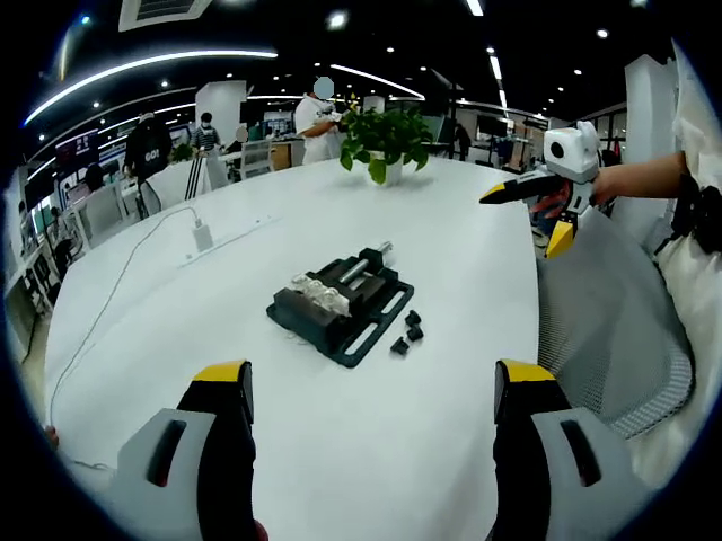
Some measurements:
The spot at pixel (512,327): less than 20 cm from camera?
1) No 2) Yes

1)

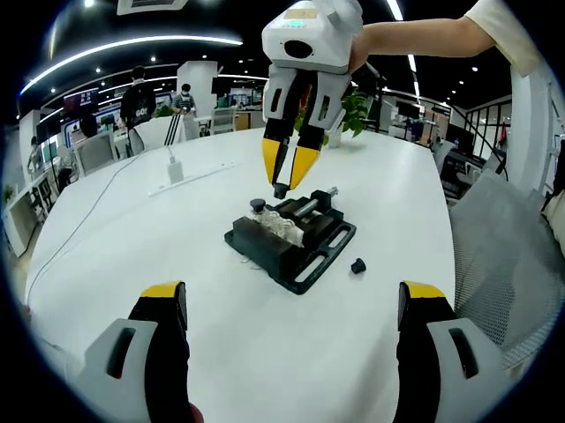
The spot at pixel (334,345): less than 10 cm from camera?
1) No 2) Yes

1)

